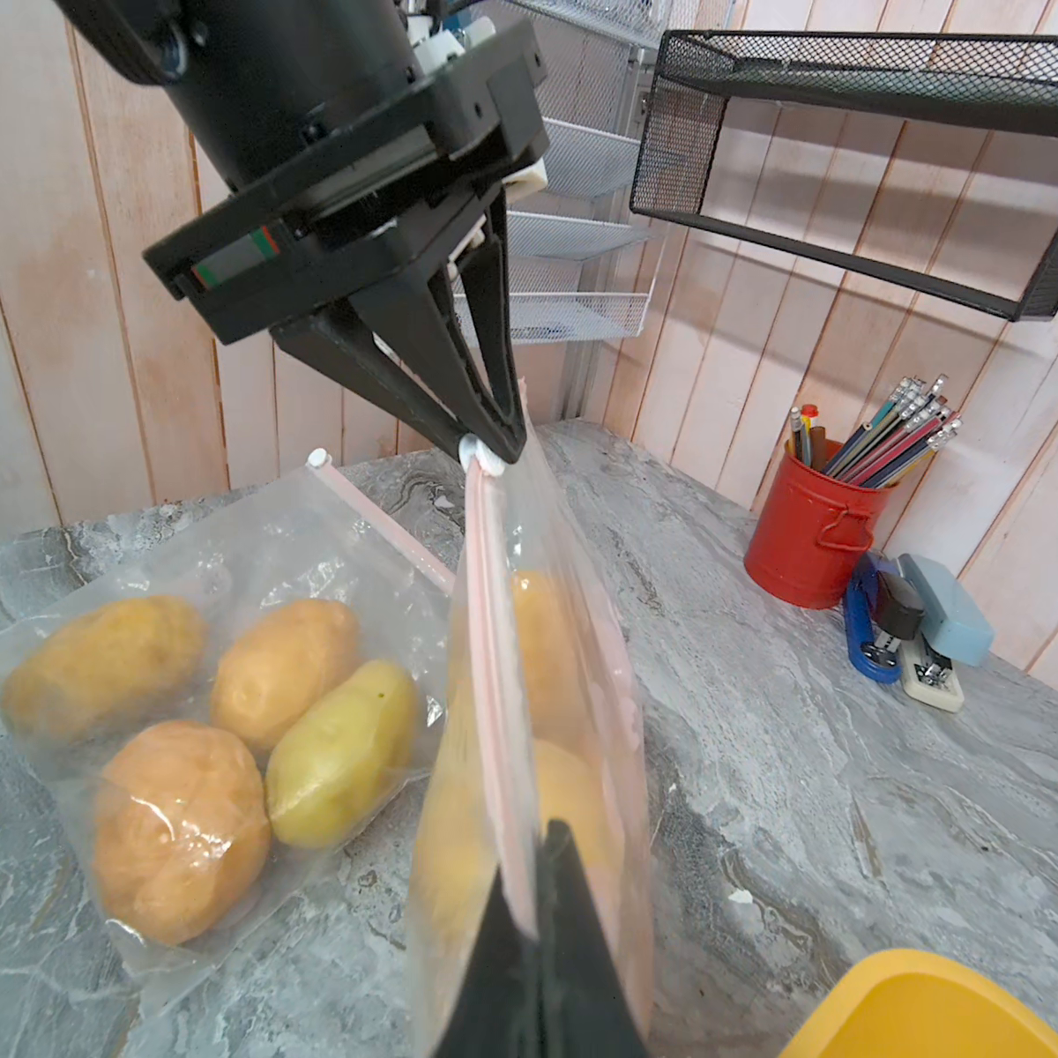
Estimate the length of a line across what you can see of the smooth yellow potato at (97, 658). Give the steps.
True size ≈ 5.7 cm
Edges: (79, 617), (125, 720)
Size in the image = √((125 - 79)² + (720 - 617)²) = 113 px
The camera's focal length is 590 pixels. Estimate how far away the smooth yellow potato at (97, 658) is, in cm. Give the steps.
Distance from the camera = focal length · true size / size in the image = 590 · 5.7 / 113 = 29.8 cm
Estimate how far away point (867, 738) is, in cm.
41.6
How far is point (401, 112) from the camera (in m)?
0.122
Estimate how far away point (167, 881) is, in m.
0.233
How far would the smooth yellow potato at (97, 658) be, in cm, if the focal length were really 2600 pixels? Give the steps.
Distance from the camera = focal length · true size / size in the image = 2600 · 5.7 / 113 = 131.2 cm
